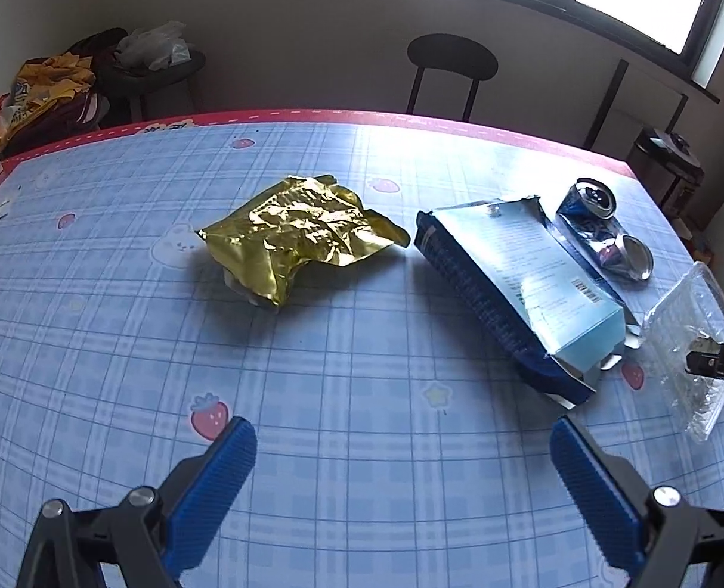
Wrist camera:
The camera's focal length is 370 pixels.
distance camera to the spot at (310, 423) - 0.194 m
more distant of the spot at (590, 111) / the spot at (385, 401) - The spot at (590, 111)
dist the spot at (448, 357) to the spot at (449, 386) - 0.021 m
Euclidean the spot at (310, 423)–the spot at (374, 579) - 0.092 m
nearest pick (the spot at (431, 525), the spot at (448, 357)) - The spot at (431, 525)
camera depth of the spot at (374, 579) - 0.140 m
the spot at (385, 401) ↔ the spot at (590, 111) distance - 1.365 m
